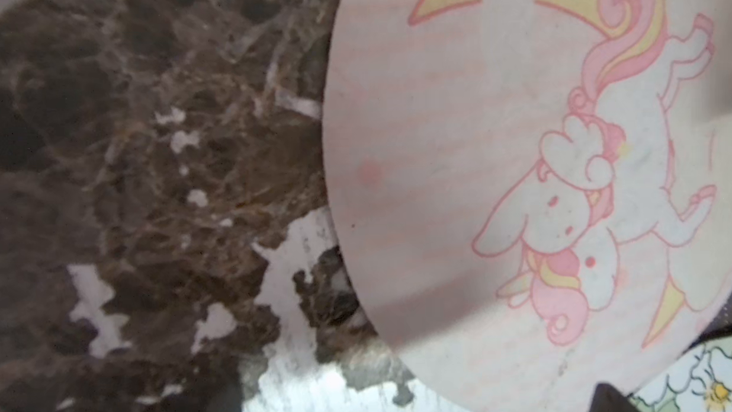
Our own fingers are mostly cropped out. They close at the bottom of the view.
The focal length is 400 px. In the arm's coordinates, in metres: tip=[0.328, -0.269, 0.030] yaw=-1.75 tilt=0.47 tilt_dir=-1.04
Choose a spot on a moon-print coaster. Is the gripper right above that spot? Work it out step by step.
Moon-print coaster: pixel (533, 70)
Where the gripper would land: (390, 358)
Gap right in the picture ≈ 0.042 m
Gap up in the picture ≈ 0.075 m
Picture right, in the arm's axes = (cos(yaw), sin(yaw)) = (cos(-1.75), sin(-1.75)) = (-0.178, -0.984)
Picture up, in the arm's axes = (-sin(yaw), cos(yaw)) = (0.984, -0.178)
Move = gap right * picture right + gap up * picture up = 0.042 * (-0.178, -0.984) + 0.075 * (0.984, -0.178) = (0.066, -0.055) m
Goal = tip + move = (0.328, -0.269) + (0.066, -0.055) = (0.394, -0.324) m
Length of the move = sqrt(0.066^2 + (-0.055)^2) = 0.086 m
Lined up (within 0.02 m)? 0.086 >= 0.02, so no
